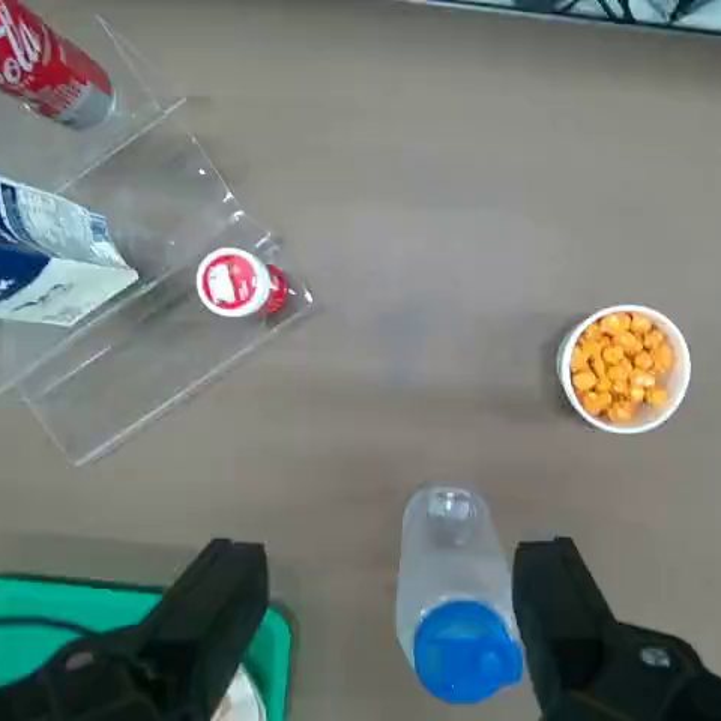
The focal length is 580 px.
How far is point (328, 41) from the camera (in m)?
0.558
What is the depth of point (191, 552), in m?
0.602
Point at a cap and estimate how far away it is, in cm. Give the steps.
Position in the image: (467, 657)
Edges: (419, 675), (506, 629)
Apparent size = √((506 - 419)² + (675 - 629)²) = 98 px
True size ≈ 6.2 cm
Distance from the camera = focal length · true size / apparent size = 580 · 6.2 / 98 = 36.7 cm
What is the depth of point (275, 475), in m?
0.596
